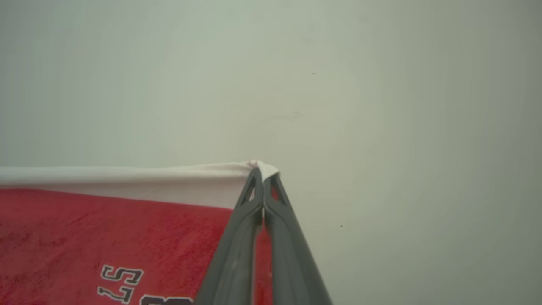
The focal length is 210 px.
> Quick one: depth of the spot at pixel 439,67? [cm] Tell me briefly.
Around 39.6 cm.
> Checking: how far is the spot at pixel 320,52 from my camera right now? [cm] Tell me briefly.
About 41.0 cm.
> How far back from the lens is the spot at pixel 178,31? [cm] Tell me briefly.
Approximately 41.5 cm.
> Give me the range from the camera to the spot at pixel 433,73. [cm] Answer in a sentence.
The depth is 40.3 cm.
> Work out how far the spot at pixel 240,45 is from the camera's viewpoint. [cm] Tell me briefly.
41.5 cm.
> ok so the spot at pixel 448,171 and the spot at pixel 208,62, which one is further away from the camera in this shot
Answer in a sentence.
The spot at pixel 448,171 lies farther out.
